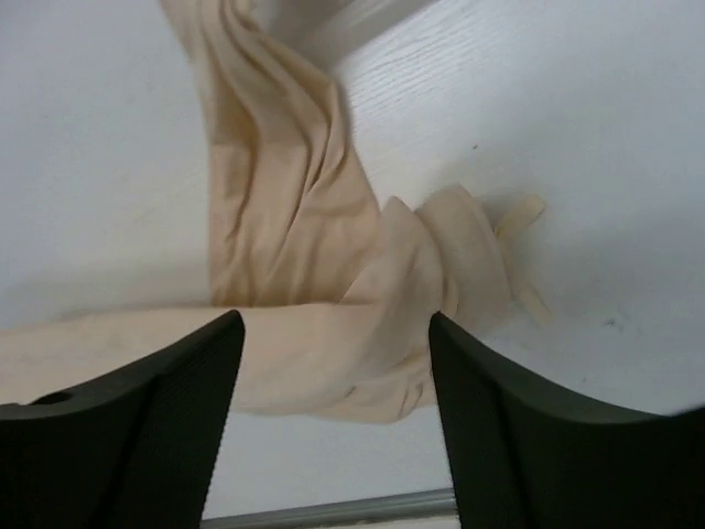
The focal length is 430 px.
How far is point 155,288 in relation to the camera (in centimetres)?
48.8

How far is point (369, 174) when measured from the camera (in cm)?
36.9

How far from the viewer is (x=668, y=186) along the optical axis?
30.0cm

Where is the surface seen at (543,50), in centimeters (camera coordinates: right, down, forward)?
(13.5, -15.6, 30.1)

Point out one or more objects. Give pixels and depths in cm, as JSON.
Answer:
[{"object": "bunched fabric", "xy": [288, 198], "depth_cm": 40.0}]

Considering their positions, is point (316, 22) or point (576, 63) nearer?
point (576, 63)

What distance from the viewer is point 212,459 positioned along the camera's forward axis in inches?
4.50

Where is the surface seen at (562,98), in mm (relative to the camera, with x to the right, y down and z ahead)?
(150, -123, 306)

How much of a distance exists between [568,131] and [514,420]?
303 mm

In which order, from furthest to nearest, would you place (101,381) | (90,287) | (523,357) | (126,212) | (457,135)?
(90,287) > (126,212) > (523,357) > (457,135) > (101,381)

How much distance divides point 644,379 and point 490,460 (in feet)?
1.113

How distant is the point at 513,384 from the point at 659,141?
29.8cm

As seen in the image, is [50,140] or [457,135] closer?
[457,135]

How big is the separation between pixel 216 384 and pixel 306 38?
325mm

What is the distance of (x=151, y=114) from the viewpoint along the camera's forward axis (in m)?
0.423

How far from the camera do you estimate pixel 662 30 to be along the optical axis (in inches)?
10.91

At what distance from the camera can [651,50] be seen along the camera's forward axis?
281mm

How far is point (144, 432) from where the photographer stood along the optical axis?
0.077m
